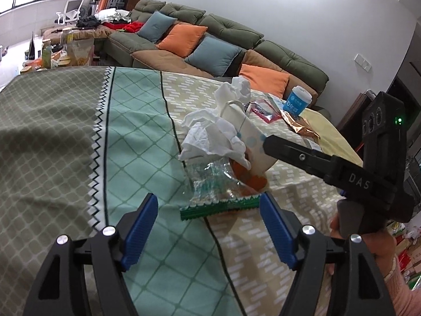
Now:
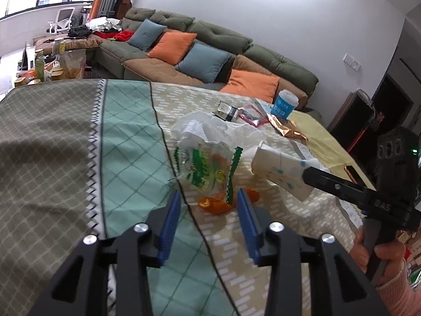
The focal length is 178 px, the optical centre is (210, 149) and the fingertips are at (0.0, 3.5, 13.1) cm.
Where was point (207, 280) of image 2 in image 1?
[217, 286]
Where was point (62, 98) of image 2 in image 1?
[67, 85]
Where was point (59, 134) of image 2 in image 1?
[61, 122]
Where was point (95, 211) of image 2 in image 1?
[97, 207]
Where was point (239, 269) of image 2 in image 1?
[251, 273]
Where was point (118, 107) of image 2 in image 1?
[126, 95]
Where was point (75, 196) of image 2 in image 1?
[76, 190]
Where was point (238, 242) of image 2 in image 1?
[251, 245]
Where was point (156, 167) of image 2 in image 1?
[165, 160]
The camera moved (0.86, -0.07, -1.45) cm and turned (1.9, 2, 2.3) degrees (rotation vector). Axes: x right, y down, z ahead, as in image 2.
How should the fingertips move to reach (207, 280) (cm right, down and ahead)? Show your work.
Same point in image 1: (217, 286)
Lens distortion: too large to triangulate
Estimated depth: about 11.7 cm
Right of the camera: about -0.2 cm
Down from the camera: about 10.8 cm
Offset = (right, down, depth) - fingertips = (-0.2, 10.8, 11.7) - (0.0, 3.5, 13.1) = (-0.2, 7.3, -1.4) cm
If I closed now, would that point be between the fingertips? no
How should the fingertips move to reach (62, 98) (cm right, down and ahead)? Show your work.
Same point in image 1: (67, 85)
Lens distortion: too large to triangulate
Estimated depth: about 18.9 cm
Right of the camera: about -22.1 cm
Down from the camera: about -7.5 cm
Offset = (right, down, depth) - fingertips = (-22.1, -7.5, 18.9) - (0.0, 3.5, 13.1) = (-22.1, -11.0, 5.8) cm
If I closed now, would that point be between the fingertips? no
